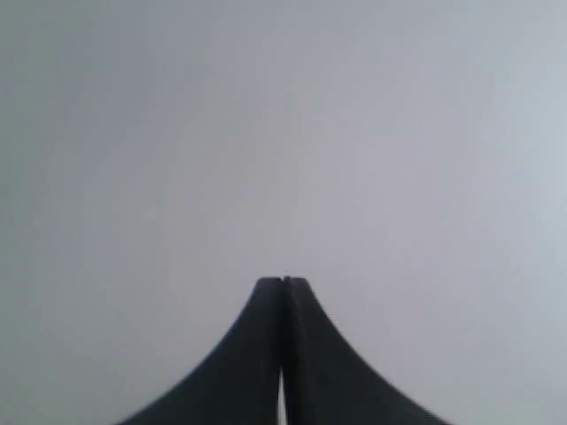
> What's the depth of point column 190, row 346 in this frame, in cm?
Roughly 64.9 cm from the viewpoint.
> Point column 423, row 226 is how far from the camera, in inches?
The depth is 24.7 in.
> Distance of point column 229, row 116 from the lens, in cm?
Maybe 61.5 cm.
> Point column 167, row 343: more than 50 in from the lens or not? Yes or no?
No
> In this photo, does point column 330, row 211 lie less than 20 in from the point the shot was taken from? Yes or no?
No
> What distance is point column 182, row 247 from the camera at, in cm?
Point column 182, row 247 sits about 63.4 cm away.
